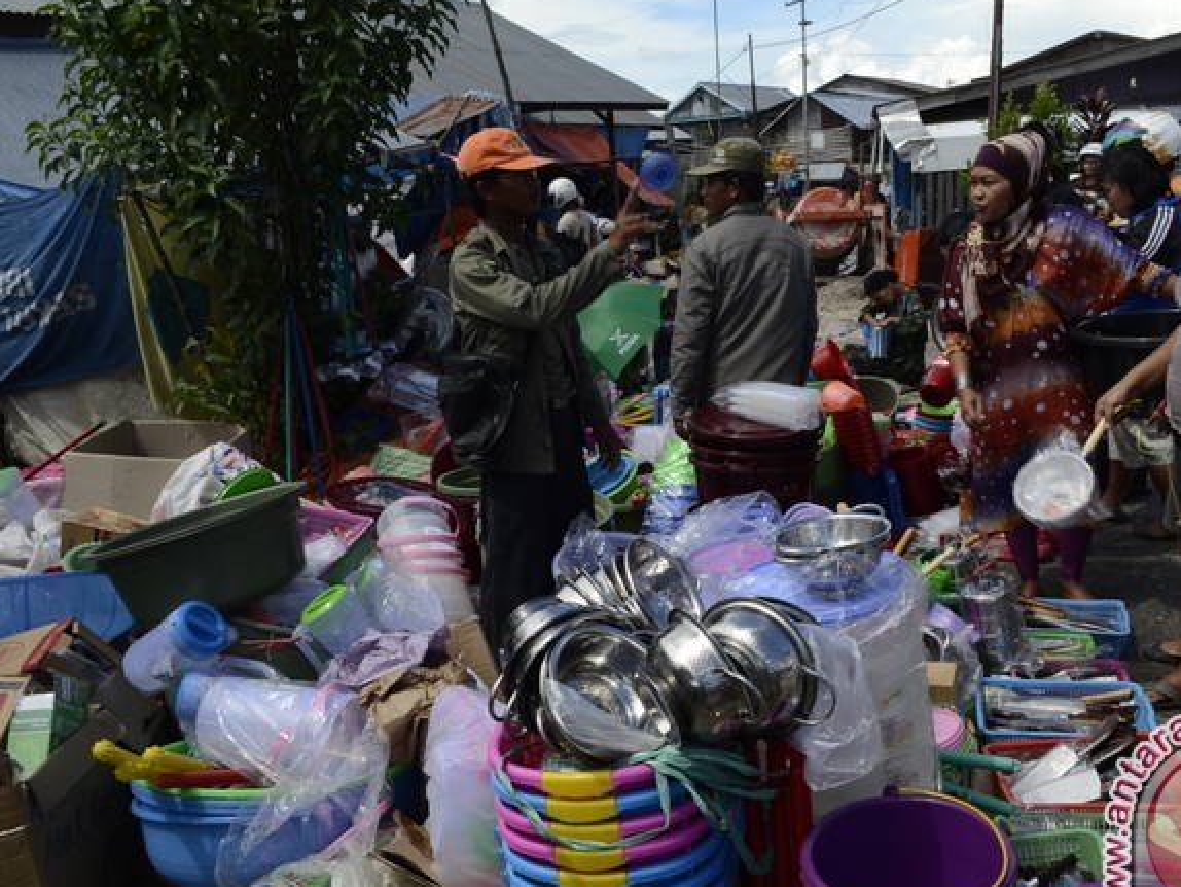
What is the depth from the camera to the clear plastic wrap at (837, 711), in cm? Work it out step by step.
Edges: (809, 624), (845, 787)
Physical size parallel to the image plane ~ 32.6 cm
Apparent size = sqrt((845 - 809)**2 + (787 - 624)**2) = 167 px
Focal length ~ 1030 px
Depth = focal length * physical size / apparent size = 1030 * 32.6 / 167 = 201.1 cm
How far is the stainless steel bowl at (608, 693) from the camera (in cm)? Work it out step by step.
Edges: (537, 725), (677, 725)
Physical size parallel to the image plane ~ 28.8 cm
Apparent size = 677 - 537 = 140 px
Depth = focal length * physical size / apparent size = 1030 * 28.8 / 140 = 211.9 cm
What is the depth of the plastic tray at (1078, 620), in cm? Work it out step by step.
Edges: (1026, 626), (1132, 629)
Physical size parallel to the image plane ~ 39.8 cm
Apparent size = sqrt((1132 - 1026)**2 + (629 - 626)**2) = 106 px
Depth = focal length * physical size / apparent size = 1030 * 39.8 / 106 = 386.7 cm
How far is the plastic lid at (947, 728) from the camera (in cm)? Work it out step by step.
Edges: (949, 707), (949, 749)
Physical size parallel to the image plane ~ 11.9 cm
Apparent size = 749 - 707 = 42 px
Depth = focal length * physical size / apparent size = 1030 * 11.9 / 42 = 291.8 cm
